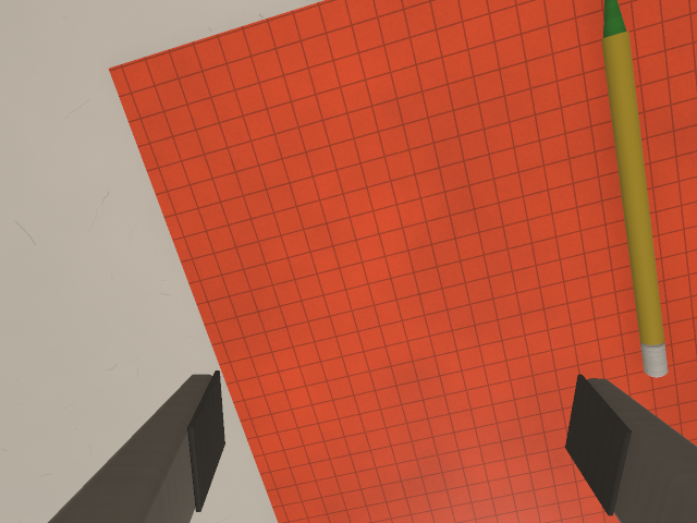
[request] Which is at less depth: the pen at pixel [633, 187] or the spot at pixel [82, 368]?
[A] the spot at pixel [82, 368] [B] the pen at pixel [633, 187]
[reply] B
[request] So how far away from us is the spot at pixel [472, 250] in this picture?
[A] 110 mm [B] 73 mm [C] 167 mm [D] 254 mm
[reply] C
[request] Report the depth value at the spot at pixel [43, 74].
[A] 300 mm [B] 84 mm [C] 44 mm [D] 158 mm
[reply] D
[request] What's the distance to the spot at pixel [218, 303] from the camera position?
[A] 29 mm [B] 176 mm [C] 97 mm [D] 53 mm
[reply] B
